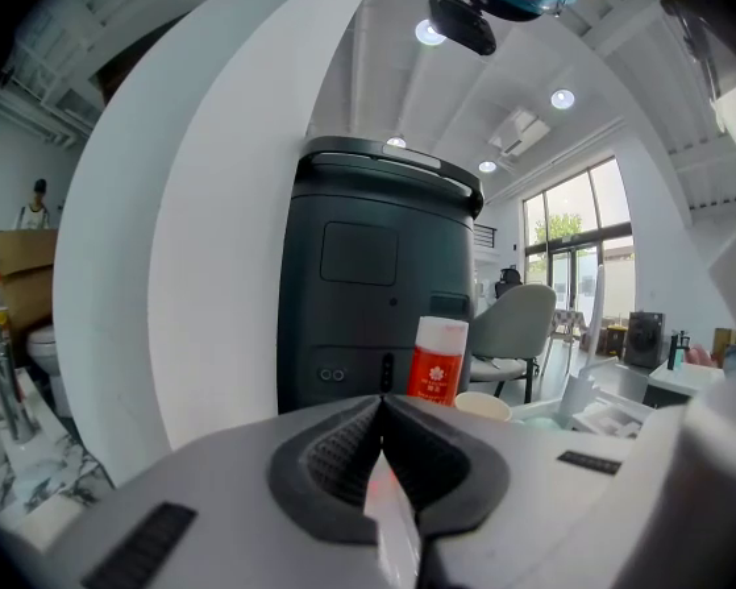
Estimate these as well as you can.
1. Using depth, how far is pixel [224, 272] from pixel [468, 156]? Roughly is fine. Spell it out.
seven hundred eight centimetres
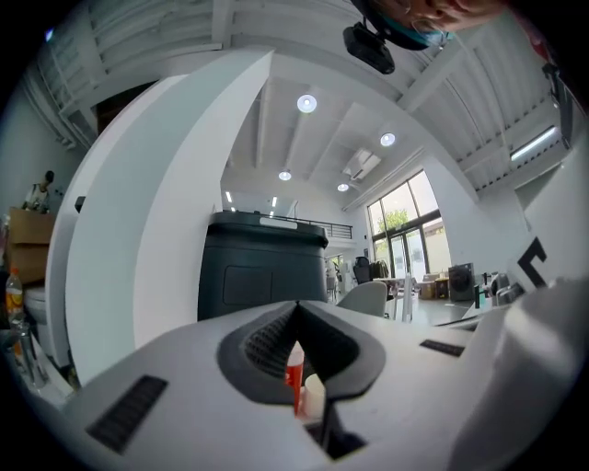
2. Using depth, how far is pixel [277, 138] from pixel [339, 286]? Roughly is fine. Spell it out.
six hundred sixty centimetres
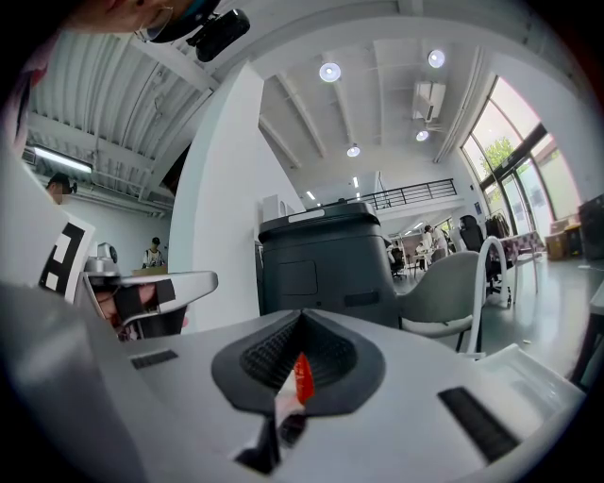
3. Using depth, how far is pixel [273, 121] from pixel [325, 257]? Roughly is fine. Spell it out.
five hundred sixty-seven centimetres
